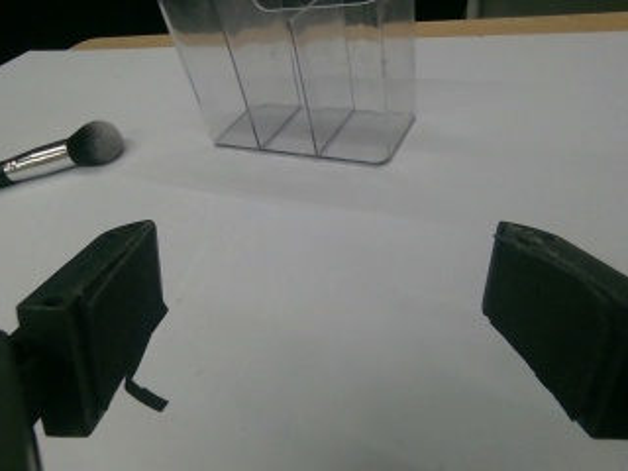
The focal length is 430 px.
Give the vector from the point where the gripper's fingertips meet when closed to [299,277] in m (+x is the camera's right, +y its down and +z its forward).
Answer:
(-0.009, 0.013, 0.080)

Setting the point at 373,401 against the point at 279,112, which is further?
the point at 279,112

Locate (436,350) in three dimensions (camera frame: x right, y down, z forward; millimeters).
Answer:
(44, 42, 157)

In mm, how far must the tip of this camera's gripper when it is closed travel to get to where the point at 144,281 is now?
46

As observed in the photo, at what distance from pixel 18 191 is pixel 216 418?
250 mm

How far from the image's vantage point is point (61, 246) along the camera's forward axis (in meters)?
0.240

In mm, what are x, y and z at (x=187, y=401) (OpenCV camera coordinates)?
(-48, 62, 157)

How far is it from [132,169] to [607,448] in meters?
0.285

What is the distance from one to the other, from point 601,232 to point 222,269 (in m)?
0.165

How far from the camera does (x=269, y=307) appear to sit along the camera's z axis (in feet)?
0.601

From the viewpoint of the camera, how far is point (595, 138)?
0.227 m

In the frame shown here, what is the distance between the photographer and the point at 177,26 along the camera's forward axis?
23.3cm

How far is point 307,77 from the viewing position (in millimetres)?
217

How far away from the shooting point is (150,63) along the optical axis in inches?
17.62

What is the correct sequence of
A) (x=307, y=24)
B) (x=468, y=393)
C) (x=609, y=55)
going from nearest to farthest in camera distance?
1. (x=468, y=393)
2. (x=307, y=24)
3. (x=609, y=55)

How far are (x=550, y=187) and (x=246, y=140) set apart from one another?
0.172 meters

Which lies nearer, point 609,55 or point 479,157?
point 479,157

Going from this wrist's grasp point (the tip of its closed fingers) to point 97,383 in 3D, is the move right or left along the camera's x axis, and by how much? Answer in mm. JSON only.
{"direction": "left", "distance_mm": 38}

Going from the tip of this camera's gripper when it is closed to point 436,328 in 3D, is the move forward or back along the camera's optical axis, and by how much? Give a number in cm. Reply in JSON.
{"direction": "forward", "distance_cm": 5.1}

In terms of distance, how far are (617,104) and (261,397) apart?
0.245 meters

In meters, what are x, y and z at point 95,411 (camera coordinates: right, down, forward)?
(-0.037, 0.029, 0.069)

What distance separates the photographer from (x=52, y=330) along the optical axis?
62 millimetres

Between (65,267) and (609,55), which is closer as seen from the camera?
(65,267)

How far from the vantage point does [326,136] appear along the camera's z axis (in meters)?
0.238

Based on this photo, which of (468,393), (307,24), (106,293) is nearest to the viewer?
(106,293)

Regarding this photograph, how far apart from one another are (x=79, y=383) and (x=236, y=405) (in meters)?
0.097

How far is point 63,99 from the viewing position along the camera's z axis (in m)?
0.417
